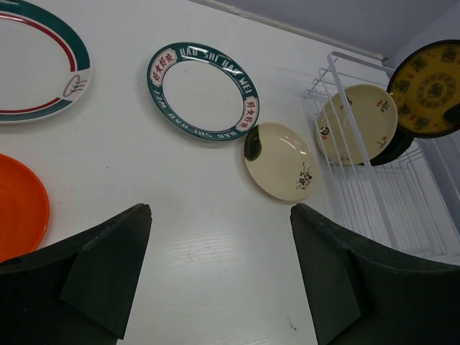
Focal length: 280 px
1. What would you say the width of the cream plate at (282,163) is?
0.15 meters
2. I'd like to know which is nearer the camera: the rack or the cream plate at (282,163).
the cream plate
